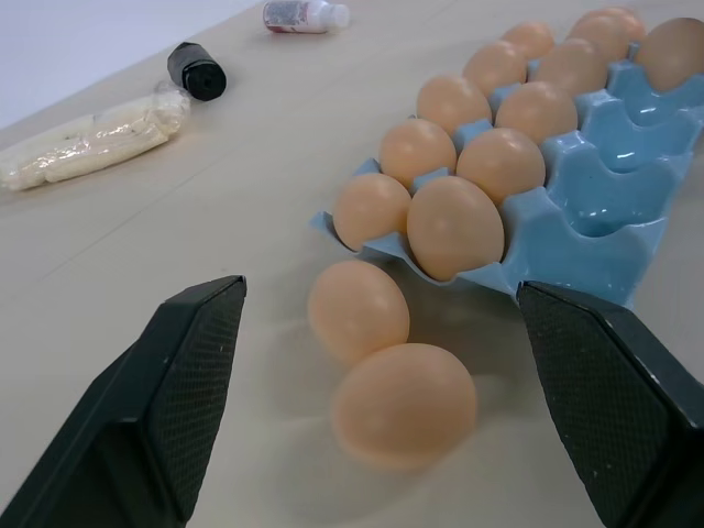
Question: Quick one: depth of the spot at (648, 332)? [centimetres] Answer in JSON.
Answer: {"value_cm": 6.8}

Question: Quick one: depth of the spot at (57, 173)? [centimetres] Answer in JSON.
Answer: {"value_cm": 38.8}

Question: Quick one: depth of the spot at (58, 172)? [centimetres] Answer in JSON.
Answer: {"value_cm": 38.7}

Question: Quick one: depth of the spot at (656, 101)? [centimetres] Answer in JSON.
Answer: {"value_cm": 22.5}

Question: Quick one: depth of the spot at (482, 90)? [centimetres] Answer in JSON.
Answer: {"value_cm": 24.6}

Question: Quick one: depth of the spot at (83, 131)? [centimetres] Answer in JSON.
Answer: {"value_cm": 38.8}

